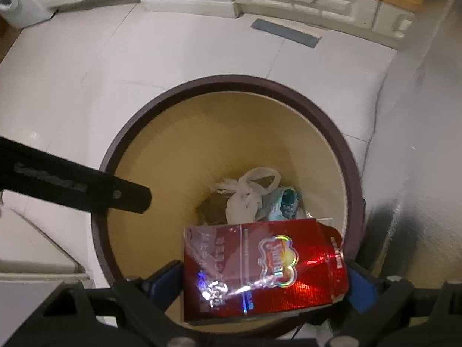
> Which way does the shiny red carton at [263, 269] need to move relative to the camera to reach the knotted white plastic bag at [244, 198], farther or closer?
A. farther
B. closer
A.
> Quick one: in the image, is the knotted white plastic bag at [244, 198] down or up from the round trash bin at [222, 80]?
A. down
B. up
A.
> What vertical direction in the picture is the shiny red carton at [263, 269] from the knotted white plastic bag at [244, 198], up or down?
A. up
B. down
B.
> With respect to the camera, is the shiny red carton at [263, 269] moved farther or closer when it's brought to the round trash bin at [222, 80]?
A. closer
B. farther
B.
